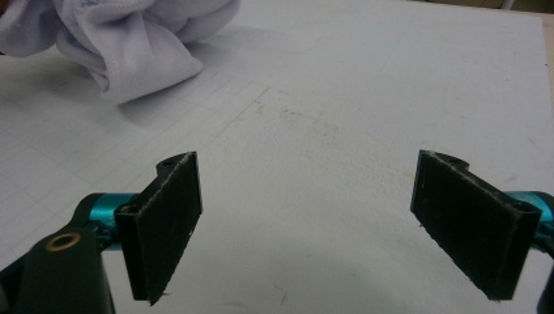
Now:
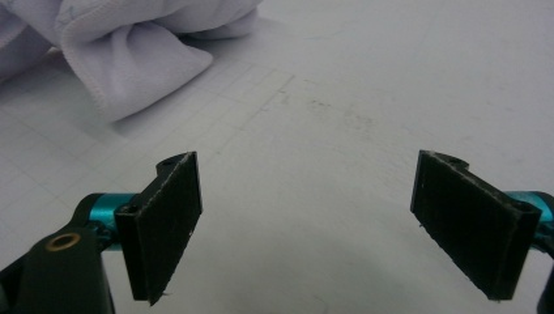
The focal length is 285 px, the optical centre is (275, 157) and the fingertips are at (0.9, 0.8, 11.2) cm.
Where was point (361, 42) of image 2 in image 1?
[333, 56]
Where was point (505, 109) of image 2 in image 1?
[460, 116]
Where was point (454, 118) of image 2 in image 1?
[413, 125]
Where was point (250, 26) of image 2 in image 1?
[231, 43]
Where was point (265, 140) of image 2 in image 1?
[239, 146]
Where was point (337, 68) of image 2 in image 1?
[309, 80]
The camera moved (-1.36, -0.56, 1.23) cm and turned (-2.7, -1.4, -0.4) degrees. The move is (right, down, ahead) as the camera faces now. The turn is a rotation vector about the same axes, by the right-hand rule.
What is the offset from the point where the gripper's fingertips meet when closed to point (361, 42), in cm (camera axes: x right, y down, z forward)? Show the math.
Match in image 1: (333, 56)
Lens distortion: small
Corrected for the turn = (333, 56) rotated by (2.7, 1.4, 0.4) degrees = (342, 40)
Shift in x = 342 - 361 = -19 px
Pixels from centre = 342 - 275 = 67 px
Depth = (focal length * move right - pixels from centre * move ahead) / shift = (285 * (-1.36) - 67 * 1.23) / (-19) = (-387.6 - 82.41) / (-19) = -470.01 / (-19) = 24.7 cm
Right of the camera = (x - centre x) * depth / focal length = (361 - 275) * 24.7 / 285 = 7.5 cm
Down from the camera = (y - centre y) * depth / focal length = (42 - 157) * 24.7 / 285 = -10.0 cm
Offset = (right, down, depth) - fingertips = (7.5, -10.0, 24.7) - (0.9, 0.8, 11.2) = (6.6, -10.8, 13.5) cm
Would closing now pinch that exact spot? no
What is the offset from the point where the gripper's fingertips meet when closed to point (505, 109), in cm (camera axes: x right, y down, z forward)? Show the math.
Match in image 1: (460, 116)
Lens distortion: small
Corrected for the turn = (460, 116) rotated by (2.7, 1.4, 0.4) degrees = (472, 103)
Shift in x = 472 - 505 = -33 px
Pixels from centre = 472 - 275 = 197 px
Depth = (focal length * move right - pixels from centre * move ahead) / shift = (285 * (-1.36) - 197 * 1.23) / (-33) = (-387.6 - 242.31) / (-33) = -629.91 / (-33) = 19.1 cm
Right of the camera ~ 15.6 cm
Down from the camera ~ -3.3 cm
Offset = (right, down, depth) - fingertips = (15.6, -3.3, 19.1) - (0.9, 0.8, 11.2) = (14.7, -4.1, 7.9) cm
Would closing now pinch that exact spot? no
